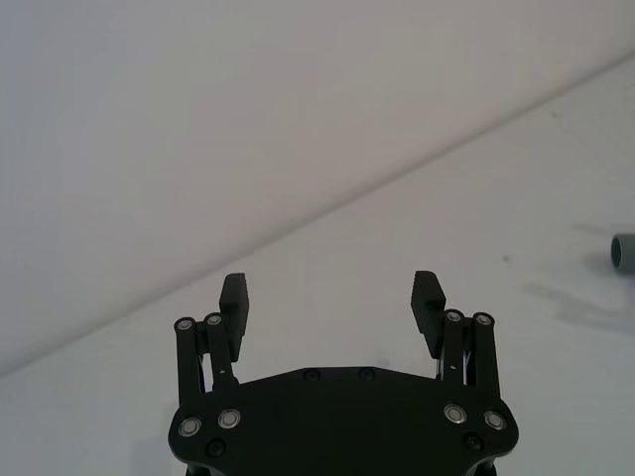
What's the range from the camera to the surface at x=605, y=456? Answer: 19.5 cm
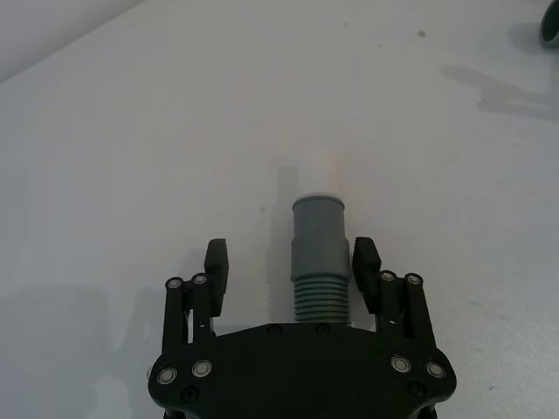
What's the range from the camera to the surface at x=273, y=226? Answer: 18.5 cm
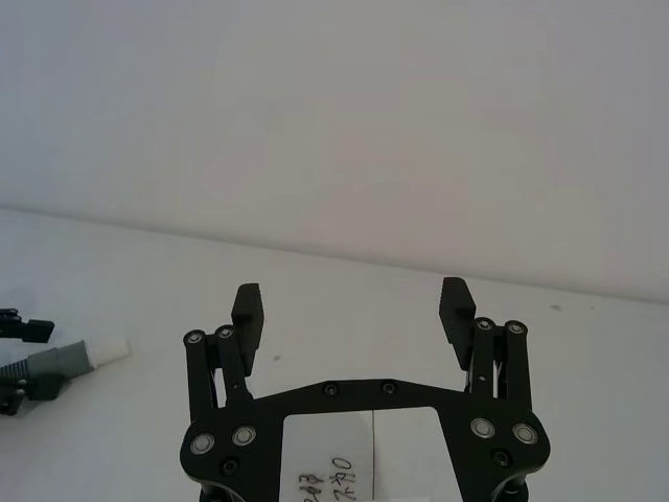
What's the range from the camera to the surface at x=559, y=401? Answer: 31.0 cm
